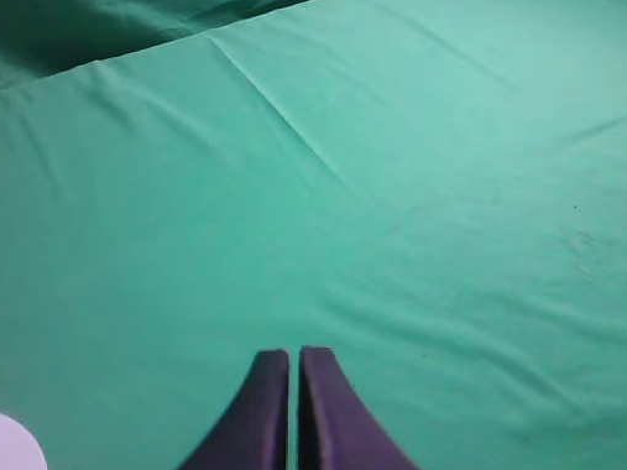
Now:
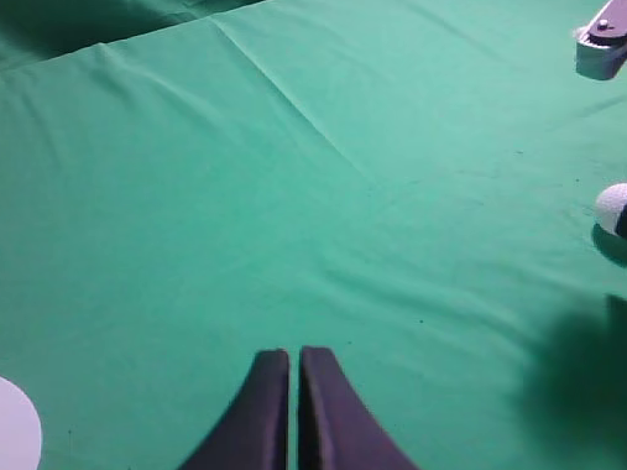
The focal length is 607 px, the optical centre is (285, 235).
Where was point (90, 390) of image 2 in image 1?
[93, 430]
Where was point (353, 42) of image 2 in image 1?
[350, 60]
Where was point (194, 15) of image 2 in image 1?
[191, 30]
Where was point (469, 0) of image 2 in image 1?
[466, 16]
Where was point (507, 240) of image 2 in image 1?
[507, 270]
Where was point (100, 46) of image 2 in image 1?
[96, 64]
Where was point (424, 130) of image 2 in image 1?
[423, 153]
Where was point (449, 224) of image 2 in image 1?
[449, 253]
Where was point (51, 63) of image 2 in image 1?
[46, 82]
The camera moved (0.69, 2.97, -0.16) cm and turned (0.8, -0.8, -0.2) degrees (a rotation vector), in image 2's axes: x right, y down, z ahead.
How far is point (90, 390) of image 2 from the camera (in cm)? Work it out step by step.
In image 1: (93, 430)
Lens distortion: small
With the camera's turn undone = (93, 430) rotated by (-0.8, 0.8, 0.2) degrees = (101, 438)
Parallax in y = 438 − 390 = 48 px
Pixels from centre = 438 − 235 = 203 px
Depth = (focal length × move down − pixels from centre × move ahead) ÷ parallax = (607 × 2.97 − 203 × (-0.16)) ÷ 48 = (1802.79 − (-32.48)) ÷ 48 = 1835.27 ÷ 48 = 38.2 cm
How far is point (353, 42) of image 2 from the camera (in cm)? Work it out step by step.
In image 1: (350, 60)
Lens distortion: small
With the camera's turn undone = (350, 60) rotated by (-0.8, 0.8, 0.2) degrees = (359, 69)
Parallax in y = 69 − 42 = 27 px
Pixels from centre = 69 − 235 = -166 px
Depth = (focal length × move down − pixels from centre × move ahead) ÷ parallax = (607 × 2.97 − (-166) × (-0.16)) ÷ 27 = (1802.79 − 26.56) ÷ 27 = 1776.23 ÷ 27 = 65.8 cm
